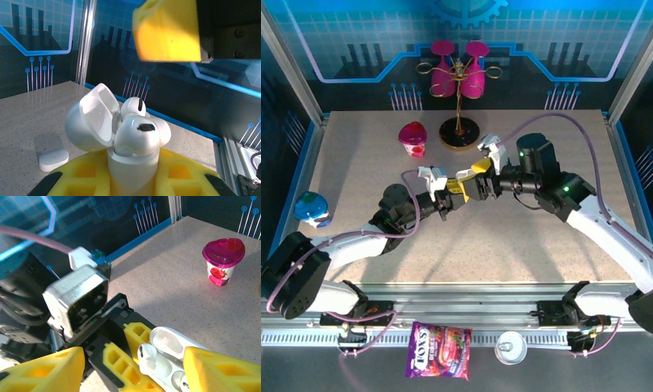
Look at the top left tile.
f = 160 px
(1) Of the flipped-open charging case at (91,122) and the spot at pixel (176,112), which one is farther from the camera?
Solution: The spot at pixel (176,112)
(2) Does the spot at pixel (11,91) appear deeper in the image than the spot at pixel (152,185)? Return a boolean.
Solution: True
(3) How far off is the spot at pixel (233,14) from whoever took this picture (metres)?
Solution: 0.106 m
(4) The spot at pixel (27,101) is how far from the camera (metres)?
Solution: 0.550 m
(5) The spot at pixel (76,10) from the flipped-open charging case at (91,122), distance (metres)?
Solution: 0.762 m
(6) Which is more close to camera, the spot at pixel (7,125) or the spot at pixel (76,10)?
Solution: The spot at pixel (7,125)
